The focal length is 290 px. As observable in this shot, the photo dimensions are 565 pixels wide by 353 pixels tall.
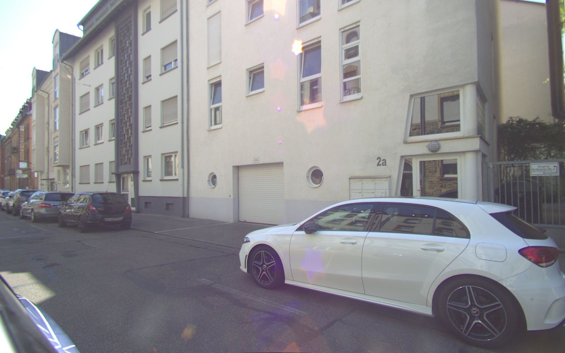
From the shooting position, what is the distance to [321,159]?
9310 mm

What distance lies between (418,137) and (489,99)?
2.61m

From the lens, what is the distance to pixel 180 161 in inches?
575

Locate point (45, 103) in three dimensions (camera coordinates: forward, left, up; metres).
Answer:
(34.01, 26.93, 8.12)

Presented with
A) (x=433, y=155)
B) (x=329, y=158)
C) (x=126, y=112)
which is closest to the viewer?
(x=433, y=155)

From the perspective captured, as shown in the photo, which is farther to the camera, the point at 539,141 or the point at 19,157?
the point at 19,157

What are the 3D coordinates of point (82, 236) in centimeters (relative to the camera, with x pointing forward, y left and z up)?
(971, 648, -196)

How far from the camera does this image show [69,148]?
25895 millimetres

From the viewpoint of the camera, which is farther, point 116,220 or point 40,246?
point 116,220

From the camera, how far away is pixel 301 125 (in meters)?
9.82

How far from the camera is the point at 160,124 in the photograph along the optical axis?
15.9 m

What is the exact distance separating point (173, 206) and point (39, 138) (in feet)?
96.1

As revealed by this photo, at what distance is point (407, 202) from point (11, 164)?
74369mm

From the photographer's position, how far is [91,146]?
22.4 meters

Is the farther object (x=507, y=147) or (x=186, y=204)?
(x=186, y=204)

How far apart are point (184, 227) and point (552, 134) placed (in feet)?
43.9

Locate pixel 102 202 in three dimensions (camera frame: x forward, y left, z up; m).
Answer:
(10.72, 6.43, -0.96)

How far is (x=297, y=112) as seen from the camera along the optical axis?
32.6 ft

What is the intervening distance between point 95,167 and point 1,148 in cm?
7009

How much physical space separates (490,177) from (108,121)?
21896 millimetres

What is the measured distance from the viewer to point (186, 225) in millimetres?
11857

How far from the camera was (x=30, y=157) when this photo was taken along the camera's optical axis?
1630 inches

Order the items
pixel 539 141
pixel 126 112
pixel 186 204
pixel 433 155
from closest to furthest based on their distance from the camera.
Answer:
1. pixel 433 155
2. pixel 539 141
3. pixel 186 204
4. pixel 126 112
